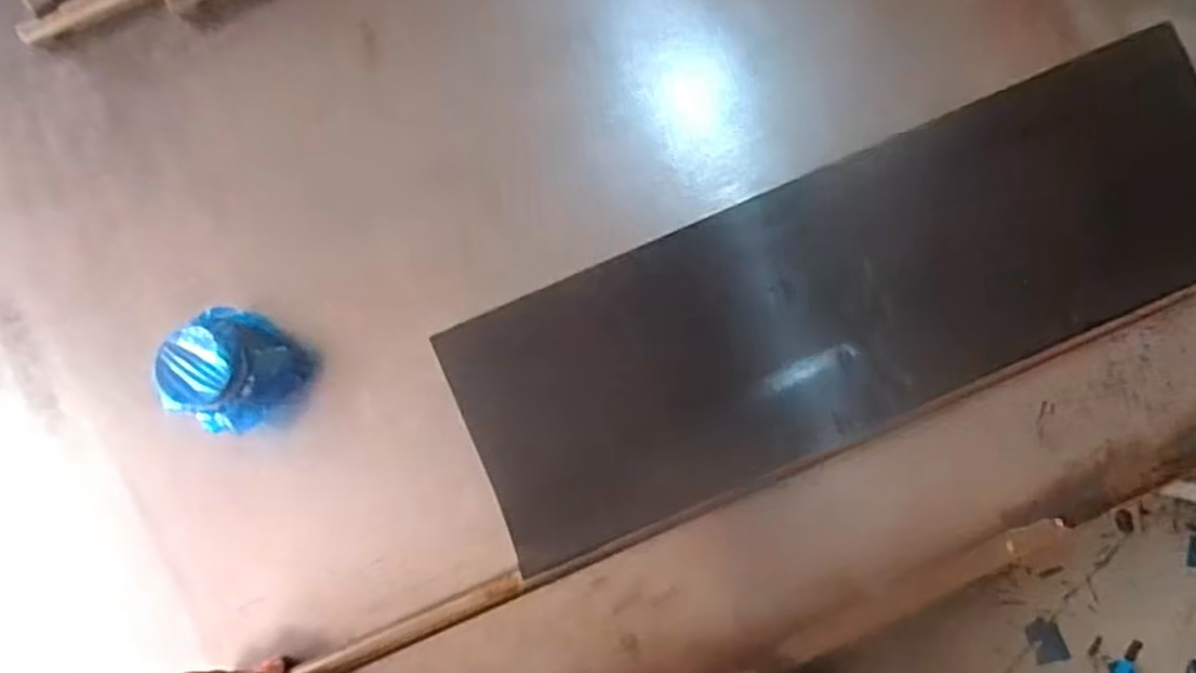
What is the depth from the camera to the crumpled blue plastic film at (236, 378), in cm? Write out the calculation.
Opposite edges: (152, 370), (319, 370)
True size across the line of sight ≈ 10.5 cm
Size in pixels = 319 − 152 = 167 px
Focal length ≈ 820 px
Distance from the camera = focal length × true size / size in pixels = 820 × 10.5 / 167 = 51.6 cm
